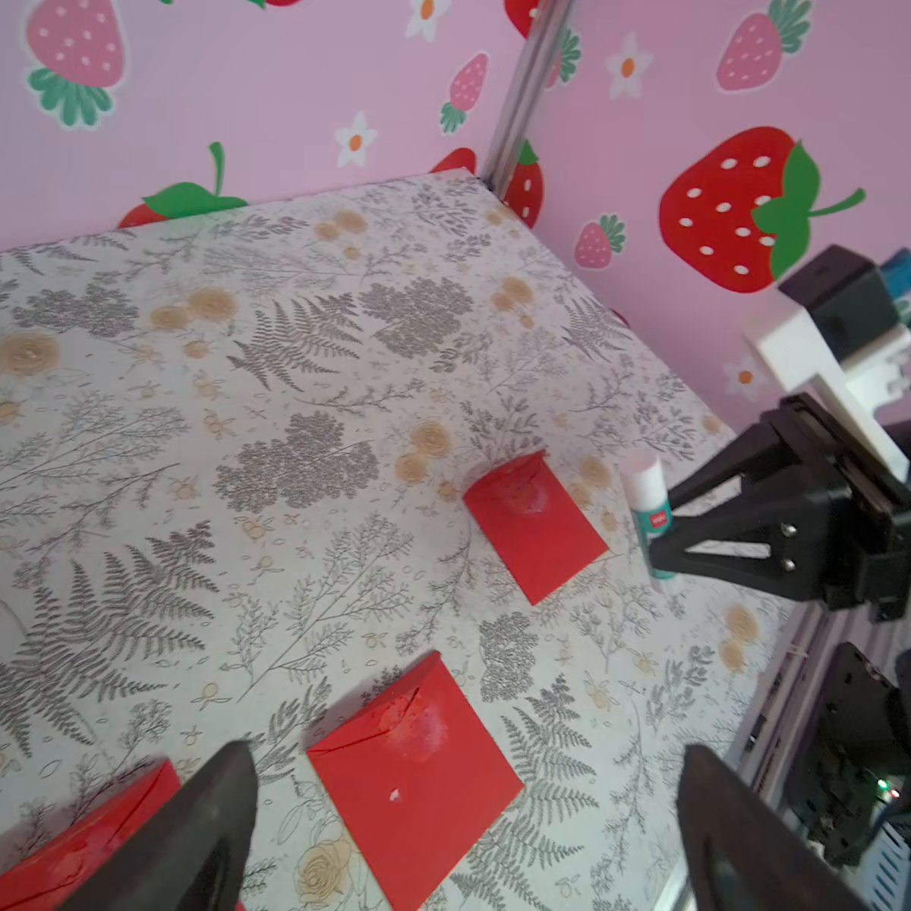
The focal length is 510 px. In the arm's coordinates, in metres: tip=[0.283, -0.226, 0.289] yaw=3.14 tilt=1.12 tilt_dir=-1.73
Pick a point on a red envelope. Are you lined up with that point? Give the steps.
Red envelope: at (419, 780)
Spot straight below the gripper: (336, 834)
Error right in the image ≈ 0.050 m
Error up in the image ≈ 0.029 m
Image right, in the arm's axes = (cos(yaw), sin(yaw)) = (cos(3.14), sin(3.14)) = (-1.000, 0.002)
Image up, in the arm's axes = (-sin(yaw), cos(yaw)) = (-0.002, -1.000)
Move = error right × image right + error up × image up = 0.050 × (-1.000, 0.002) + 0.029 × (-0.002, -1.000) = (-0.050, -0.029) m
Target = tip + move = (0.283, -0.226) + (-0.050, -0.029) = (0.233, -0.255) m
Length of the move = √((-0.050)² + (-0.029)²) = 0.058 m
Lined up (within 0.02 m)? 0.058 ≥ 0.02, so no
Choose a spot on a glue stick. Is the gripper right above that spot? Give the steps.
Glue stick: at (642, 476)
Spot straight below the gripper: (336, 834)
Error right in the image ≈ 0.111 m
Error up in the image ≈ 0.134 m
Image right, in the arm's axes = (cos(yaw), sin(yaw)) = (cos(3.14), sin(3.14)) = (-1.000, 0.002)
Image up, in the arm's axes = (-sin(yaw), cos(yaw)) = (-0.002, -1.000)
Move = error right × image right + error up × image up = 0.111 × (-1.000, 0.002) + 0.134 × (-0.002, -1.000) = (-0.111, -0.134) m
Target = tip + move = (0.283, -0.226) + (-0.111, -0.134) = (0.172, -0.360) m
Length of the move = √((-0.111)² + (-0.134)²) = 0.174 m
Lined up (within 0.02 m)? 0.174 ≥ 0.02, so no
